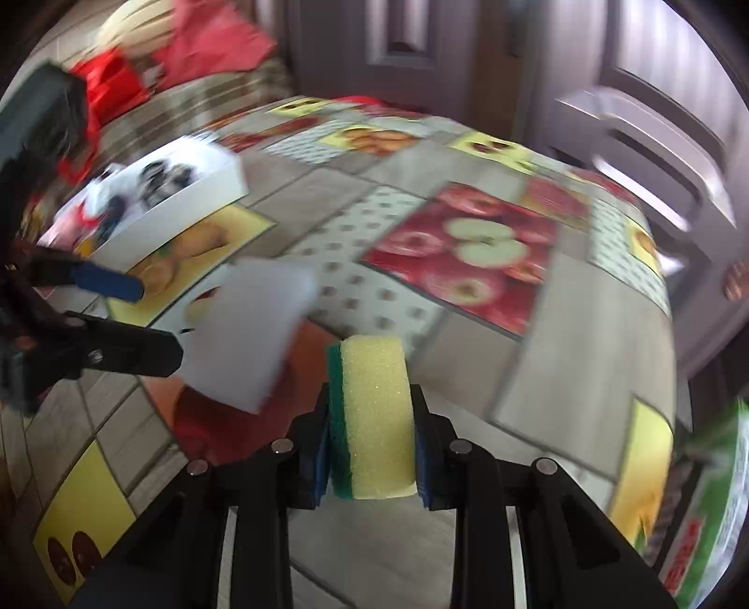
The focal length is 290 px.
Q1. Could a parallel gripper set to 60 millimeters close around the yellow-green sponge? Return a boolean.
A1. true

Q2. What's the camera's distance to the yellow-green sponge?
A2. roughly 87 millimeters

